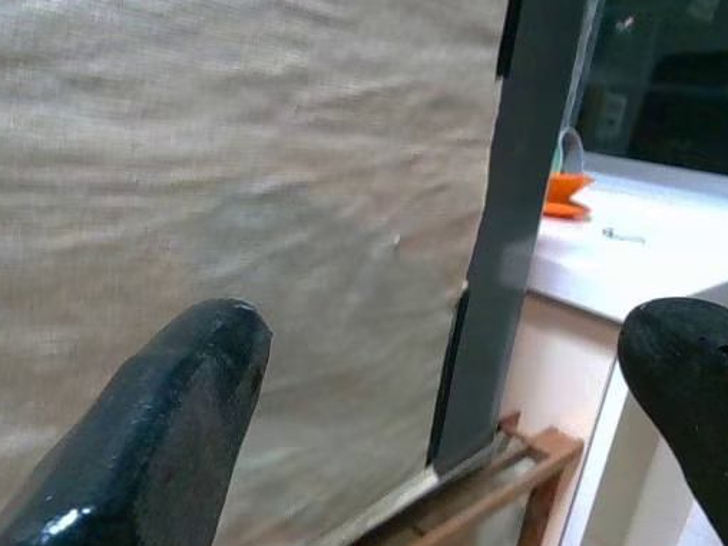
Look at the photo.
- How much more remote from the camera is point (459, 328) than point (2, 152)? Measure in centimeters. Round it. Return JSON.
- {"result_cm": 19}
- How much more remote from the camera is point (125, 95) than point (174, 363)? Measure in centimeters. Round it. Return JSON.
- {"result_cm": 11}
- How much more remote from the camera is point (139, 324) than point (32, 119)? Measure in centimeters. Round it. Return JSON.
- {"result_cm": 3}
